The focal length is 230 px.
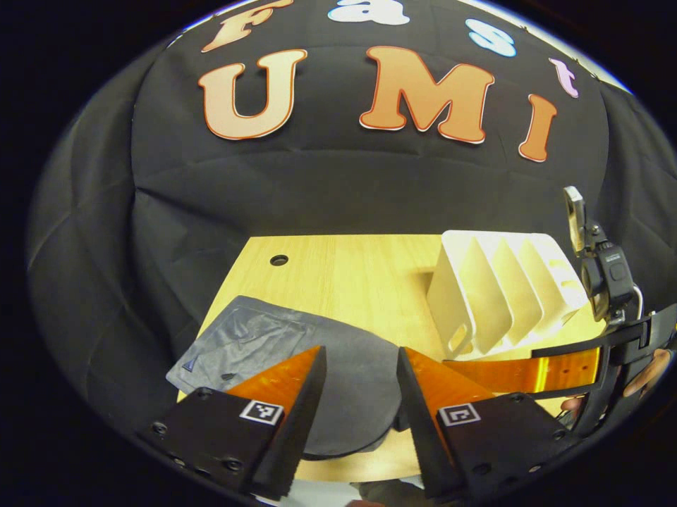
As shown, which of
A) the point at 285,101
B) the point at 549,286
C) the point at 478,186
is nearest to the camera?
the point at 549,286

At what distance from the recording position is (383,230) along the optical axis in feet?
2.53

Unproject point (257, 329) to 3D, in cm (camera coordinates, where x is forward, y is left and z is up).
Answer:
(40.4, 16.4, -16.8)

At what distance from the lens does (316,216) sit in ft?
2.39

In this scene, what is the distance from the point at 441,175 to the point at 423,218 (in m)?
0.19

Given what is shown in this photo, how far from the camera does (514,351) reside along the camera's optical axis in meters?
0.36

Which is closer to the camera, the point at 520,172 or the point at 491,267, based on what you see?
the point at 491,267

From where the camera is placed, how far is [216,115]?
0.46m

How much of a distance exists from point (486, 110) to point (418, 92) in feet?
0.75

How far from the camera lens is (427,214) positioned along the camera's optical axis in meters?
0.72

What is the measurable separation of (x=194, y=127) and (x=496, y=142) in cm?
91.7

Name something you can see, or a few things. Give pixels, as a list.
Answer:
- white bookshelf (504,292)

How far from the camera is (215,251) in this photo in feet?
2.58

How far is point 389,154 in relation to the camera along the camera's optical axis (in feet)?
1.85

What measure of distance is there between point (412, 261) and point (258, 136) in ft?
2.01

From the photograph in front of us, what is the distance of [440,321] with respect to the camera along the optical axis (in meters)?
0.43

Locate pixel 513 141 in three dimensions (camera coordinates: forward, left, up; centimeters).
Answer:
(46.6, -53.6, 41.2)

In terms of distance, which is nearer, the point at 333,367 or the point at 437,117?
the point at 333,367
